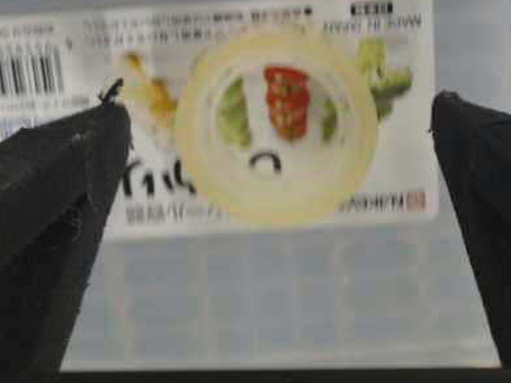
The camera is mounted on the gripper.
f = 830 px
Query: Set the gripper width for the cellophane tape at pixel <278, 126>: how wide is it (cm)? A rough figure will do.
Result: 4cm
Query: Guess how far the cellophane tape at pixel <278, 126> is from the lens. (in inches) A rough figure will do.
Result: 7in
